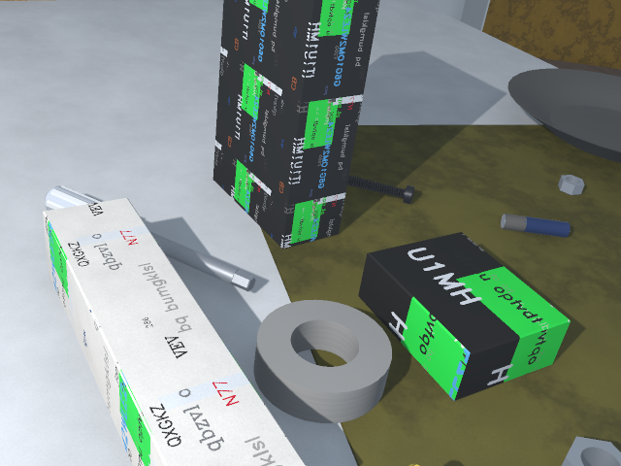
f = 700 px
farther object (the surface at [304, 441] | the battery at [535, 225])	The battery at [535, 225]
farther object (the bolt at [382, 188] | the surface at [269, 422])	The bolt at [382, 188]
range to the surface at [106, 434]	29cm
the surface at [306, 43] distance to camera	35cm
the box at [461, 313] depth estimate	33cm
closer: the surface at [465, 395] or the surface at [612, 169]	The surface at [465, 395]
